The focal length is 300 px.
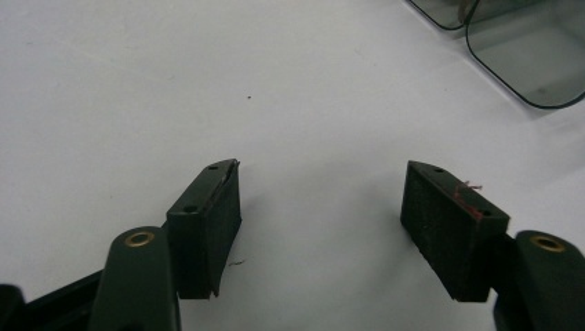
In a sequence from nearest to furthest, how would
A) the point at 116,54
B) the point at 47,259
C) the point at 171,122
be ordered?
the point at 47,259 < the point at 171,122 < the point at 116,54

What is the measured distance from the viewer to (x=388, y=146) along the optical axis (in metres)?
0.124

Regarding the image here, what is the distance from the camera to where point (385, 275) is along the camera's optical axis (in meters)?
0.098

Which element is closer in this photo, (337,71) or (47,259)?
(47,259)

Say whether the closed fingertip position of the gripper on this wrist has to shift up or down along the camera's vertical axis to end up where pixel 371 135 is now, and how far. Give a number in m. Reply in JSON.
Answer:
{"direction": "up", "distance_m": 0.020}

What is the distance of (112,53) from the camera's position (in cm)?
15.1

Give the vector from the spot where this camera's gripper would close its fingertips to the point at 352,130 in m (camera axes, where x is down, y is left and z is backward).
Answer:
(-0.023, -0.016, -0.014)

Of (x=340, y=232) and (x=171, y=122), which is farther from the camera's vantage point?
(x=171, y=122)

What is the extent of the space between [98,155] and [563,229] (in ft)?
0.584

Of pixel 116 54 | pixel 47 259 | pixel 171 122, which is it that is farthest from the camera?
pixel 116 54

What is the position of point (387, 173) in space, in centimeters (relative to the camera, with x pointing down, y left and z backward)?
(0.3, -3.7, -11.7)

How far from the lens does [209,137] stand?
0.411 ft

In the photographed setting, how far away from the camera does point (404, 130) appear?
12.8 centimetres

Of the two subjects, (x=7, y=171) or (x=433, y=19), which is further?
(x=433, y=19)

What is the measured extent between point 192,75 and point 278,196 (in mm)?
77

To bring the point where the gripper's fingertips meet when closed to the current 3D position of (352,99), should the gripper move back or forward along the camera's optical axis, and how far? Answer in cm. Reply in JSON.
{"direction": "forward", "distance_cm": 2.3}

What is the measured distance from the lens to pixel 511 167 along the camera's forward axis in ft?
0.390

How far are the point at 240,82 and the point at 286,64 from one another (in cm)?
2.5

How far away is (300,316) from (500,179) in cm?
9.2

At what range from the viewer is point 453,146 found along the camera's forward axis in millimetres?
124

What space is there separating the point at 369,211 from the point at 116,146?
104mm

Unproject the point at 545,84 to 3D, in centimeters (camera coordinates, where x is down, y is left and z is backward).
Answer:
(-3.8, -12.0, -14.1)

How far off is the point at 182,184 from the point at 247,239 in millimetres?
34

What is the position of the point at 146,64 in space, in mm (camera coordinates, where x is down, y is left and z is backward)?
(-50, 72, -147)

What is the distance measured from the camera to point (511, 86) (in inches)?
5.51

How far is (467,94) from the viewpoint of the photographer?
0.139 meters

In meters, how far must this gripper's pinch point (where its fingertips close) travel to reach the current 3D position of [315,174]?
0.005
